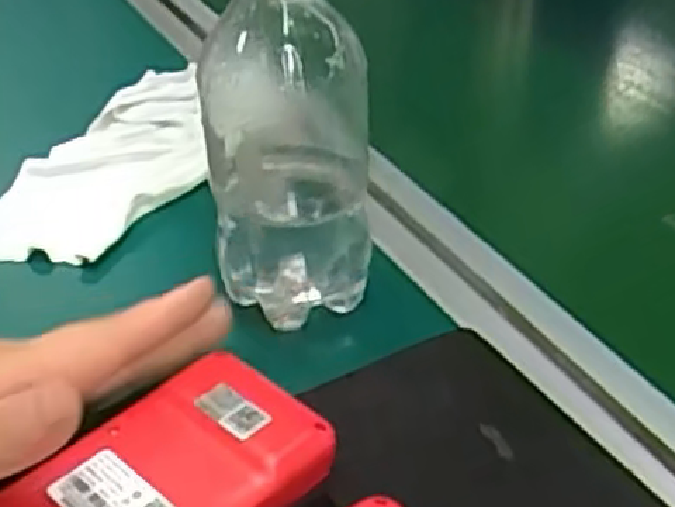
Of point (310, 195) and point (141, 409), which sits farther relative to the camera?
point (310, 195)

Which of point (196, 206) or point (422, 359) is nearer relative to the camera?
point (422, 359)

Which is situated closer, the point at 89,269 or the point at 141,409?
the point at 141,409

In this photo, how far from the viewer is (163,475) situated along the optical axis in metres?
0.319

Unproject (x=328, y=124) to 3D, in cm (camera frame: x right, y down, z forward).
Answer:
(-0.4, -5.0, 40.2)

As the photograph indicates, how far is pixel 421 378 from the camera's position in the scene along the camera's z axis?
375 mm

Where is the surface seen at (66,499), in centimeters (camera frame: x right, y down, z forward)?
(-8.4, 7.6, 31.1)

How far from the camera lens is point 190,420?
33.5 centimetres

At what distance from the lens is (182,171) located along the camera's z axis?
504mm

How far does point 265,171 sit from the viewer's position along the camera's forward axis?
0.418 m

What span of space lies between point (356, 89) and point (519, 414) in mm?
136

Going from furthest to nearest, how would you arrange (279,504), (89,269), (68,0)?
(68,0)
(89,269)
(279,504)

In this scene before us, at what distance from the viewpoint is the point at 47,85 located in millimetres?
808

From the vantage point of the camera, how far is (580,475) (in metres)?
0.342

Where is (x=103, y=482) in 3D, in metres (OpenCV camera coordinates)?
(-0.073, 0.071, 0.315)

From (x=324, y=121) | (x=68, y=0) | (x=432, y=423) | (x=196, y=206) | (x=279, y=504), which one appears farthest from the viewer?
(x=68, y=0)

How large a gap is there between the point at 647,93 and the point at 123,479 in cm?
265.7

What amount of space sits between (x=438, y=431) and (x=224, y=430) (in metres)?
0.073

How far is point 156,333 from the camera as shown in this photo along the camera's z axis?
352 mm

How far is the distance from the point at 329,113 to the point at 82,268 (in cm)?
14.0

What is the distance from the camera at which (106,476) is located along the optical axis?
0.317 meters

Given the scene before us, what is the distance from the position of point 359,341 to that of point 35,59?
19.42 inches

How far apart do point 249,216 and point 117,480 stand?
0.137 metres
